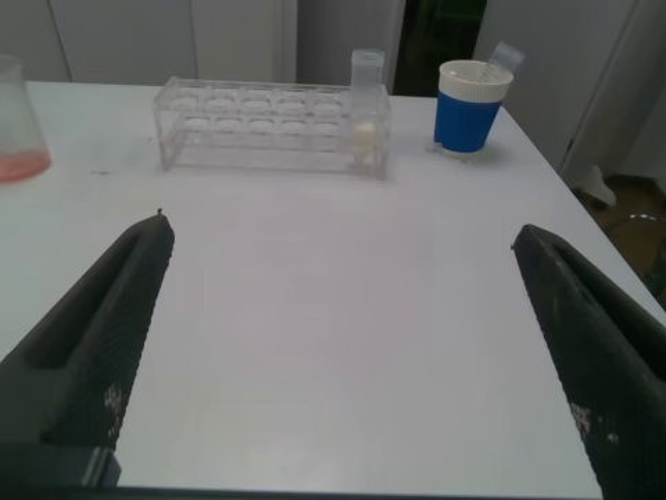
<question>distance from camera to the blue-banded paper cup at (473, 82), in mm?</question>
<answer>About 460 mm from the camera.</answer>
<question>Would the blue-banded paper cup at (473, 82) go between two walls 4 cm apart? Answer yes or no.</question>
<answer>no</answer>
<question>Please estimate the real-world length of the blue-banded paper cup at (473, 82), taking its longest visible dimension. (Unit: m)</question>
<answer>Looks like 0.102 m.</answer>
